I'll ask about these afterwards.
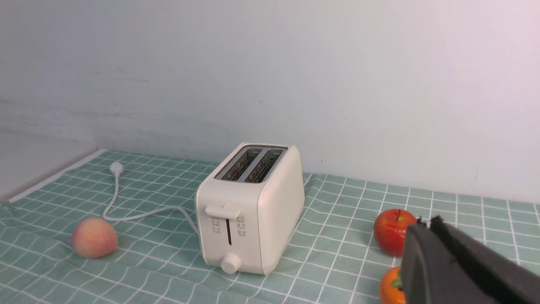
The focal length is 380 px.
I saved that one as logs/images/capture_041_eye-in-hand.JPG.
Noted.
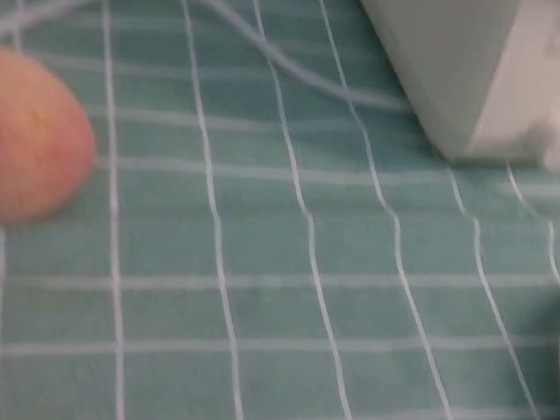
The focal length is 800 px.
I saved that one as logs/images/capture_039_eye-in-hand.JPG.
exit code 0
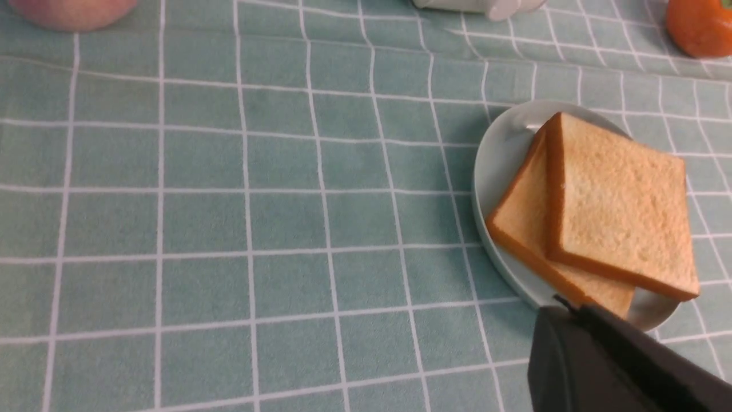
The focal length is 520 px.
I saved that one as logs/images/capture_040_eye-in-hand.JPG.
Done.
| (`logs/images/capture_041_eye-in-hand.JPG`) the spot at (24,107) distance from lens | 136.6cm |
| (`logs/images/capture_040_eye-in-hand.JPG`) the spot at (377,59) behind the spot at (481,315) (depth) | 5.3cm |
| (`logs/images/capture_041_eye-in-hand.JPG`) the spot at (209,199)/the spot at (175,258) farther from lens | the spot at (175,258) |
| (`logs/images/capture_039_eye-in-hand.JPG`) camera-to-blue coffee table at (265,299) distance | 38.2cm |
